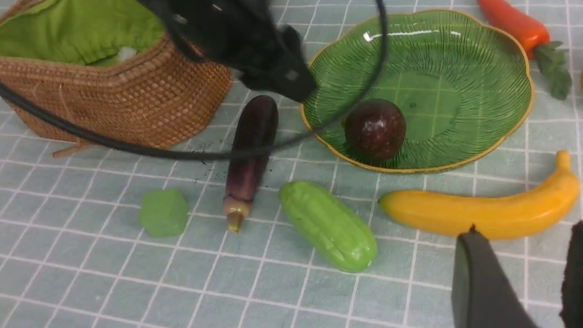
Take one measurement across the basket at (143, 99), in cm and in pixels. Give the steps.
True size ≈ 28.3 cm
Opposite edges: (17, 1), (194, 135)
Apparent size = √((194 − 17)² + (135 − 1)²) = 222 px
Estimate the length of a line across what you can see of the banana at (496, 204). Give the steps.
True size ≈ 15.4 cm
Opposite edges: (409, 226), (579, 184)
Apparent size = √((579 − 409)² + (226 − 184)²) = 175 px
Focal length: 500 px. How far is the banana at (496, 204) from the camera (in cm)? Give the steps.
Depth = focal length × true size / apparent size = 500 × 15.4 / 175 = 44.0 cm
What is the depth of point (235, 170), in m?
0.527
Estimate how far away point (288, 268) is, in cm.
47.7
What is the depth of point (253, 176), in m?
0.524
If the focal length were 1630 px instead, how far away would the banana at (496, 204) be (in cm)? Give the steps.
Depth = focal length × true size / apparent size = 1630 × 15.4 / 175 = 143.4 cm
